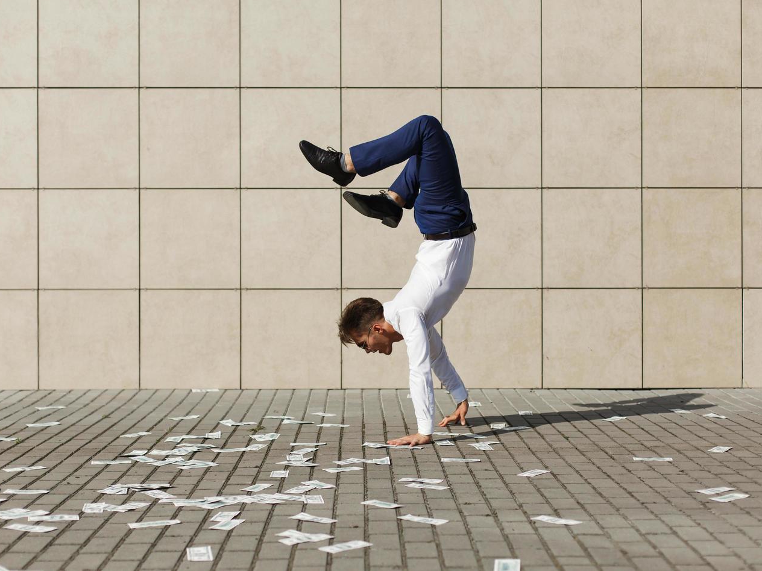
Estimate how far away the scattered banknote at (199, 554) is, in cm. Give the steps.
Endpoints: (186, 554), (213, 553)
Actual size: about 11.8 cm
Size in pixels = sqrt((213 - 186)^2 + (554 - 553)^2) = 27 px
Focal length: about 930 px
Depth = focal length * actual size / size in pixels = 930 * 11.8 / 27 = 406.4 cm
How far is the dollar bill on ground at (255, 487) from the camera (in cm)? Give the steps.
Endpoints: (242, 491), (271, 484)
Actual size: about 17.5 cm
Size in pixels = sqrt((271 - 242)^2 + (491 - 484)^2) = 30 px
Depth = focal length * actual size / size in pixels = 930 * 17.5 / 30 = 542.5 cm
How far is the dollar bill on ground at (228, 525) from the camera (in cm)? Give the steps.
Endpoints: (208, 528), (244, 521)
Actual size: about 17.6 cm
Size in pixels = sqrt((244 - 208)^2 + (528 - 521)^2) = 37 px
Depth = focal length * actual size / size in pixels = 930 * 17.6 / 37 = 442.4 cm
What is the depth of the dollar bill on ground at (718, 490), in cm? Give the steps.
Endpoints: (699, 492), (735, 488)
Actual size: about 20.8 cm
Size in pixels = sqrt((735 - 699)^2 + (492 - 488)^2) = 36 px
Depth = focal length * actual size / size in pixels = 930 * 20.8 / 36 = 537.3 cm
